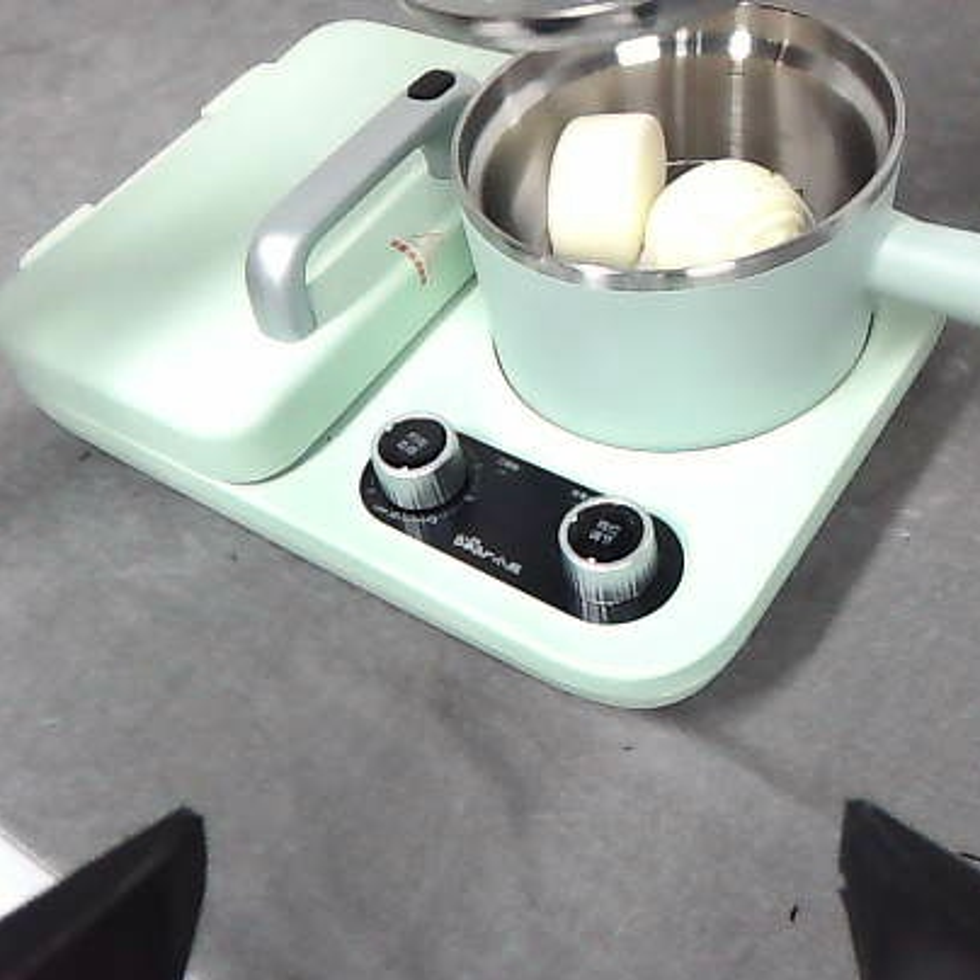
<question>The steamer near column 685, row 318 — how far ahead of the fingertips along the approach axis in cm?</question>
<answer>Roughly 26.2 centimeters</answer>
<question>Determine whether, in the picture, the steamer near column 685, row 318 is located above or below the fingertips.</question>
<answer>Above</answer>
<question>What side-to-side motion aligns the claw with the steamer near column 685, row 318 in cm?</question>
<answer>5.3 centimeters right</answer>
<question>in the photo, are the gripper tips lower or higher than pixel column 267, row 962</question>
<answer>Higher</answer>
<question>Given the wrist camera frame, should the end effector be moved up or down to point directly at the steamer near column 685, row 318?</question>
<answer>Up</answer>
